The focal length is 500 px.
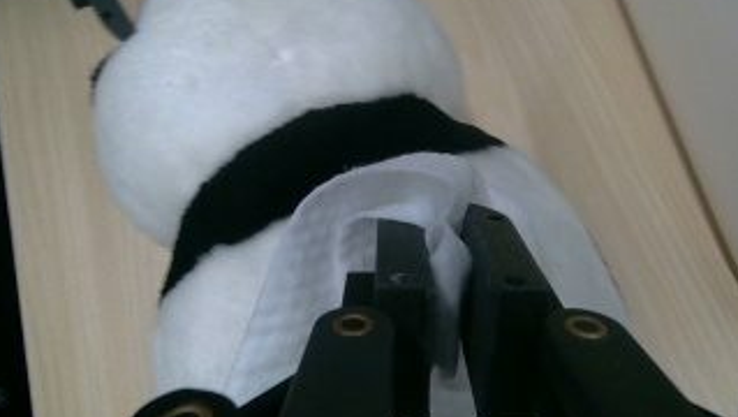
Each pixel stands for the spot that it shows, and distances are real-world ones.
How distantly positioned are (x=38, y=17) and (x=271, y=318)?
0.292 m

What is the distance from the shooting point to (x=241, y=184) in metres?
0.127

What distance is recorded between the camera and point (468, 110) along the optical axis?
0.267m

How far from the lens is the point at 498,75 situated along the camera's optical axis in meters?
0.273

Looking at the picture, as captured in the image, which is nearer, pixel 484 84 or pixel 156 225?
pixel 156 225

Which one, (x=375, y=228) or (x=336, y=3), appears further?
(x=336, y=3)

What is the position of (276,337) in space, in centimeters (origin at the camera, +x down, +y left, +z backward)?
(2.5, 1.8, -9.7)

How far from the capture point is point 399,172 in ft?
0.342

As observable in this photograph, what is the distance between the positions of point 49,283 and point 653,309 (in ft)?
0.942

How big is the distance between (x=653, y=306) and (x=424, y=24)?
6.65 inches

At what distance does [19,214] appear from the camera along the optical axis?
256mm

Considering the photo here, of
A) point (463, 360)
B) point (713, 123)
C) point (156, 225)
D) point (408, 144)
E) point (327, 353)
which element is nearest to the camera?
point (327, 353)

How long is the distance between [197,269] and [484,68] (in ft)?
0.684

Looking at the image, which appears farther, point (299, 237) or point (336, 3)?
point (336, 3)

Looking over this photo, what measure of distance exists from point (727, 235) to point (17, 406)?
16.28 inches

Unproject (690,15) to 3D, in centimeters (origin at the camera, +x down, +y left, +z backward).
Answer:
(-8.9, -14.8, -22.4)

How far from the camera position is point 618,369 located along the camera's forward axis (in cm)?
6.1

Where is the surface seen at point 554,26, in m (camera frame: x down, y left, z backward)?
(-0.104, -0.106, -0.283)

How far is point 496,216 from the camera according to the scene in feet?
0.330

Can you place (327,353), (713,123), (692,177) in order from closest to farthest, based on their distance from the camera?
1. (327,353)
2. (713,123)
3. (692,177)

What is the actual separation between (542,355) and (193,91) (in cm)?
12.2

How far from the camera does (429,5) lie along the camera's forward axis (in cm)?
28.9

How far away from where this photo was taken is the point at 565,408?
0.201ft
